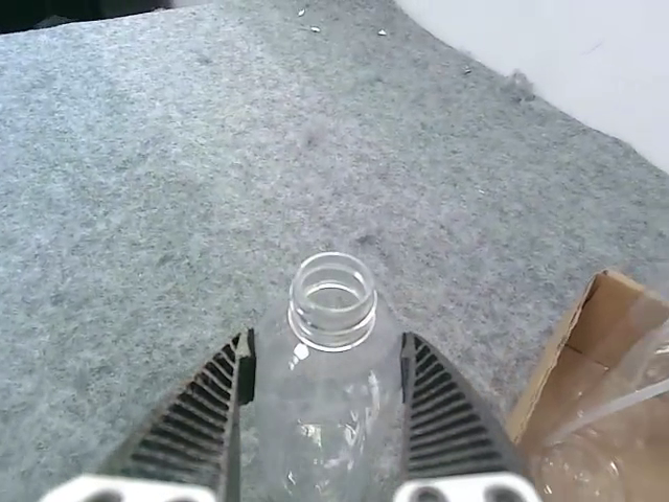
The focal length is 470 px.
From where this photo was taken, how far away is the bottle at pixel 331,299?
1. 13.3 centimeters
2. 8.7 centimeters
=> 1. 13.3 centimeters
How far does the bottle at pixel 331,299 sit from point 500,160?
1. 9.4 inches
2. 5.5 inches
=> 1. 9.4 inches
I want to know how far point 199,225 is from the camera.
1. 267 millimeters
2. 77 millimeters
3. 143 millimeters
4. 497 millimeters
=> 1. 267 millimeters
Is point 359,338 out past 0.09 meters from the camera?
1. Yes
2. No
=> 1. Yes
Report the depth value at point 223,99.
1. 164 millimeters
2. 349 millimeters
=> 2. 349 millimeters
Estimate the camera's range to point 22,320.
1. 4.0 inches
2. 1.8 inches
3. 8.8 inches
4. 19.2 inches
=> 3. 8.8 inches
